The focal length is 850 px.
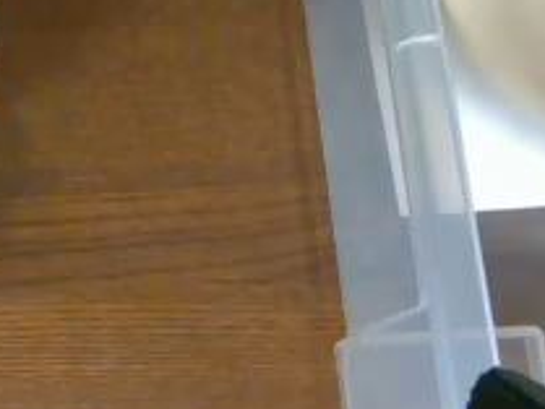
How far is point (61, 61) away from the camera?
0.318 m

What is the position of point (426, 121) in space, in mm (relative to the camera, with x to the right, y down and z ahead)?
(32, -19, 199)

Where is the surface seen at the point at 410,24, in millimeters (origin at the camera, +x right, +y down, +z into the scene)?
(30, -41, 201)

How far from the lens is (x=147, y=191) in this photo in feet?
1.039

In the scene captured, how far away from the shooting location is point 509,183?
343 millimetres

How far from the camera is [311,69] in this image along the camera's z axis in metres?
0.339

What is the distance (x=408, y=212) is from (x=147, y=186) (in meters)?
0.136

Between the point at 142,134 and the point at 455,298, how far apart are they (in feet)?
0.529

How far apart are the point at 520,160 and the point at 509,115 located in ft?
0.057

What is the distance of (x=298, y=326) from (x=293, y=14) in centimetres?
12.1

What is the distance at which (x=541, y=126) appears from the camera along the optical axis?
0.351 m

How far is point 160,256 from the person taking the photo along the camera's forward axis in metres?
0.313

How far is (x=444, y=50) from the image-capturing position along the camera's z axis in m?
0.197

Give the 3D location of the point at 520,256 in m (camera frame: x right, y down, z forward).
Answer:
(0.087, 0.018, 0.341)

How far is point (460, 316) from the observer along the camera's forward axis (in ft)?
0.624

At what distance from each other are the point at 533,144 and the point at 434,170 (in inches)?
6.45

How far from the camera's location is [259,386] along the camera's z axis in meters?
0.313

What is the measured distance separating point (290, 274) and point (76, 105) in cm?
10.1
